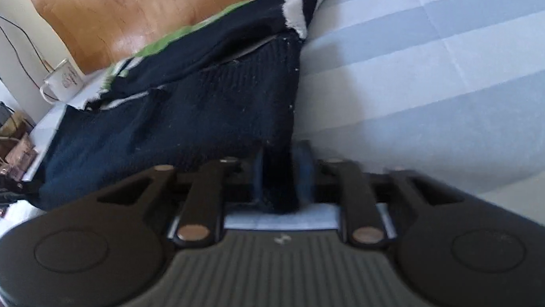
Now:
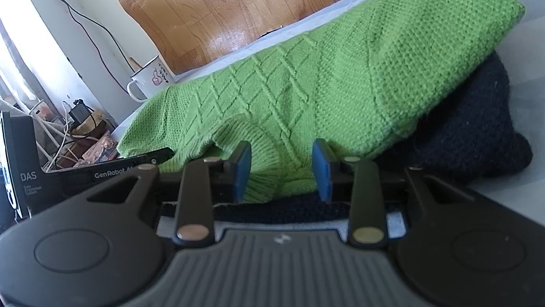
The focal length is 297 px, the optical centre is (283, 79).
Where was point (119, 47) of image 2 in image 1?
[35, 47]
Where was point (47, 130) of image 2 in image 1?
out of view
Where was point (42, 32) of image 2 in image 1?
out of view
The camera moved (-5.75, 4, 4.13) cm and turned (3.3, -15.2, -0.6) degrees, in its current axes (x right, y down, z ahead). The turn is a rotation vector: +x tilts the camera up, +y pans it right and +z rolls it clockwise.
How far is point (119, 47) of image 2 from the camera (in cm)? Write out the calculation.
Match in image 1: (35, 47)
Lens distortion: too large to triangulate
Estimated depth ≈ 85.1 cm
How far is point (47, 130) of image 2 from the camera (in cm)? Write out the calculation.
Match in image 1: out of view, so can't triangulate
Estimated depth ≈ 69.5 cm
